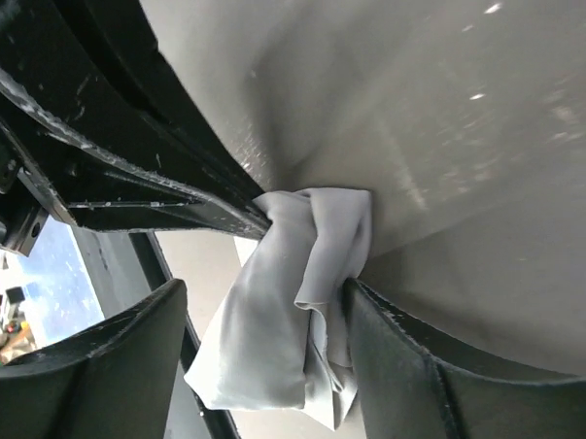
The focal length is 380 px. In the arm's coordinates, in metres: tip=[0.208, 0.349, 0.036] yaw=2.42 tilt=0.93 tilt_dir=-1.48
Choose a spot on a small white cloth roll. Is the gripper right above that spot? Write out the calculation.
Small white cloth roll: at (273, 350)
Going straight down, the gripper lands at: (265, 287)
Gap right in the image ≈ 0.010 m
Gap up in the image ≈ -0.022 m
Image right, in the arm's axes = (cos(yaw), sin(yaw)) = (cos(2.42), sin(2.42)) = (-0.751, 0.661)
Image up, in the arm's axes = (-sin(yaw), cos(yaw)) = (-0.661, -0.751)
Move = gap right × image right + gap up × image up = 0.010 × (-0.751, 0.661) + (-0.022) × (-0.661, -0.751) = (0.007, 0.023) m
New position = tip + move = (0.208, 0.349) + (0.007, 0.023) = (0.215, 0.372) m
Length of the move = √(0.007² + 0.023²) = 0.024 m
Lined up (within 0.02 m)? 0.024 ≥ 0.02, so no
